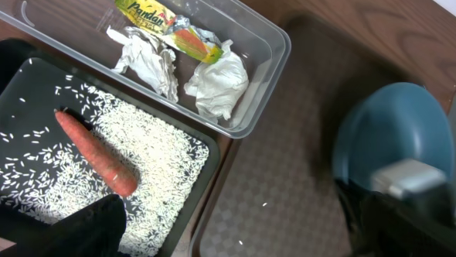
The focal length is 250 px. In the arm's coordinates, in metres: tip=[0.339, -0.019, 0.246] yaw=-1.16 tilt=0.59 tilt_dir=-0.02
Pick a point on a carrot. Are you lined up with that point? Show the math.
Carrot: pixel (114, 173)
Where the gripper would land: (189, 155)
Error right in the picture ≈ -0.089 m
Error up in the picture ≈ -0.018 m
Picture right, in the arm's axes = (cos(yaw), sin(yaw)) = (cos(-1.16), sin(-1.16)) = (0.399, -0.917)
Picture up, in the arm's axes = (-sin(yaw), cos(yaw)) = (0.917, 0.399)
Move = error right × picture right + error up × picture up = -0.089 × (0.399, -0.917) + (-0.018) × (0.917, 0.399) = (-0.052, 0.074) m
New position = tip + move = (0.339, -0.019) + (-0.052, 0.074) = (0.287, 0.055) m
Distance to move = √((-0.052)² + 0.074²) = 0.090 m
Lined up (within 0.02 m)? 0.090 ≥ 0.02, so no
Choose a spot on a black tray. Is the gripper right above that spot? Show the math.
Black tray: pixel (15, 226)
Where the gripper would land: (189, 155)
Error right in the picture ≈ -0.189 m
Error up in the picture ≈ -0.077 m
Picture right, in the arm's axes = (cos(yaw), sin(yaw)) = (cos(-1.16), sin(-1.16)) = (0.399, -0.917)
Picture up, in the arm's axes = (-sin(yaw), cos(yaw)) = (0.917, 0.399)
Move = error right × picture right + error up × picture up = -0.189 × (0.399, -0.917) + (-0.077) × (0.917, 0.399) = (-0.146, 0.143) m
New position = tip + move = (0.339, -0.019) + (-0.146, 0.143) = (0.193, 0.124) m
Distance to move = √((-0.146)² + 0.143²) = 0.204 m
Lined up (within 0.02 m)? 0.204 ≥ 0.02, so no
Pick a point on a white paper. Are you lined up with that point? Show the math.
White paper: pixel (148, 56)
Where the gripper would land: (189, 155)
Error right in the picture ≈ -0.055 m
Error up in the picture ≈ 0.119 m
Picture right, in the arm's axes = (cos(yaw), sin(yaw)) = (cos(-1.16), sin(-1.16)) = (0.399, -0.917)
Picture up, in the arm's axes = (-sin(yaw), cos(yaw)) = (0.917, 0.399)
Move = error right × picture right + error up × picture up = -0.055 × (0.399, -0.917) + 0.119 × (0.917, 0.399) = (0.087, 0.098) m
New position = tip + move = (0.339, -0.019) + (0.087, 0.098) = (0.426, 0.079) m
Distance to move = √(0.087² + 0.098²) = 0.131 m
Lined up (within 0.02 m)? 0.131 ≥ 0.02, so no
